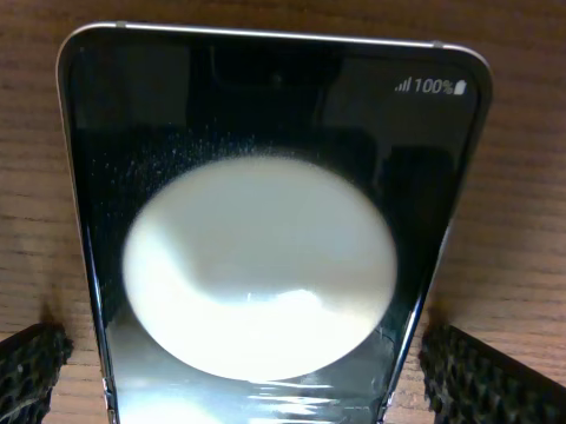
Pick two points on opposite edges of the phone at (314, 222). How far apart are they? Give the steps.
Actual size ~ 7.3 cm
Edges: (79, 222), (449, 222)
Size in the image = 449 - 79 = 370 px
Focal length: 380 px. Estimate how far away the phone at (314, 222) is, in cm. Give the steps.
Distance = focal length * actual size / size in the image = 380 * 7.3 / 370 = 7.5 cm
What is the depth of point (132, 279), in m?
0.078
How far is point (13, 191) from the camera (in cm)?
7.8
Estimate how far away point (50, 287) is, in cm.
8.8
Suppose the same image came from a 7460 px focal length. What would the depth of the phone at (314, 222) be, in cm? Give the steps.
Distance = focal length * actual size / size in the image = 7460 * 7.3 / 370 = 147.2 cm
